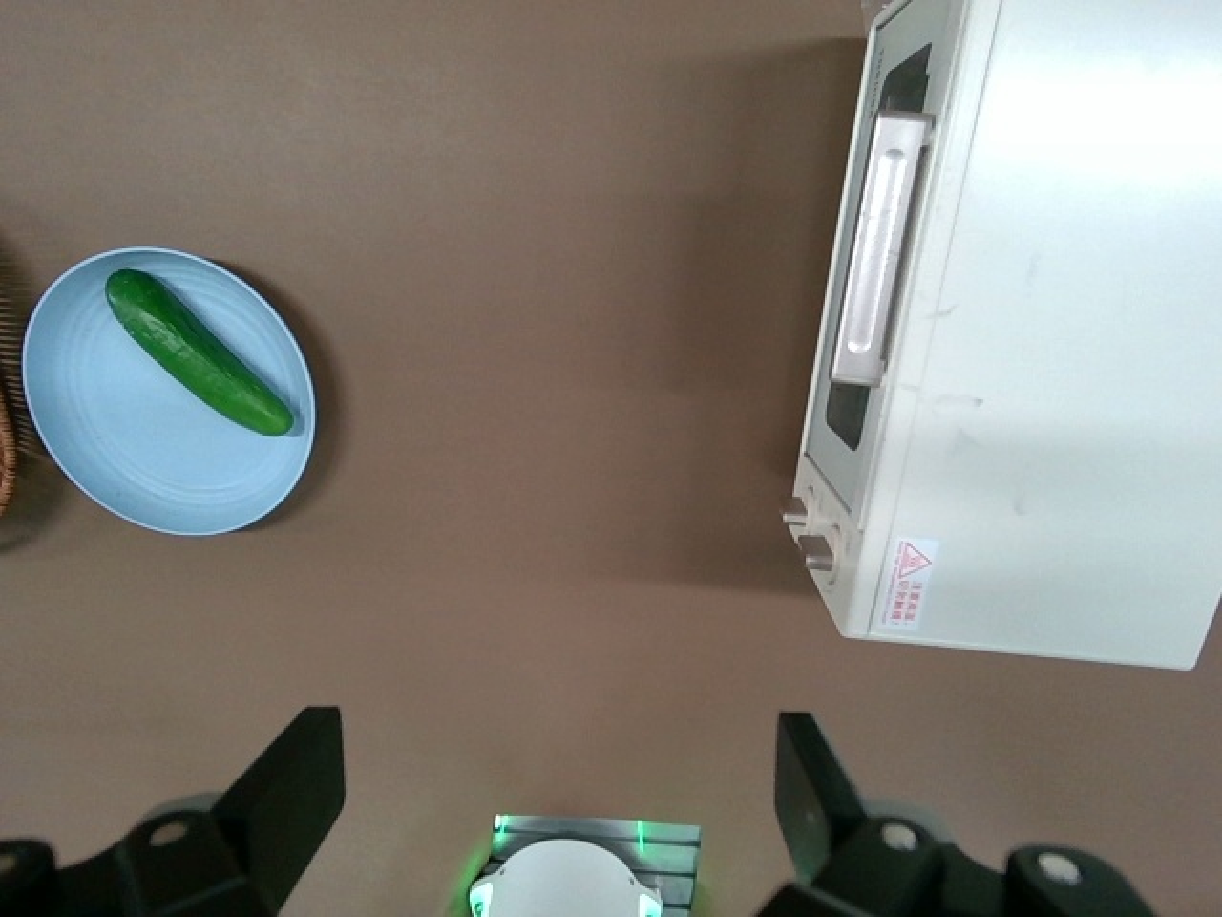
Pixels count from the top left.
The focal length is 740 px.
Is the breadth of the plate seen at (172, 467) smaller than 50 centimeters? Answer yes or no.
yes
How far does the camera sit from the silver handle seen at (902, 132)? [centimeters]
35.3 centimeters
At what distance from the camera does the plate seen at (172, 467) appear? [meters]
0.601 meters
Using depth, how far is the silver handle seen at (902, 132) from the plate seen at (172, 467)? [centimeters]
58.5 centimeters
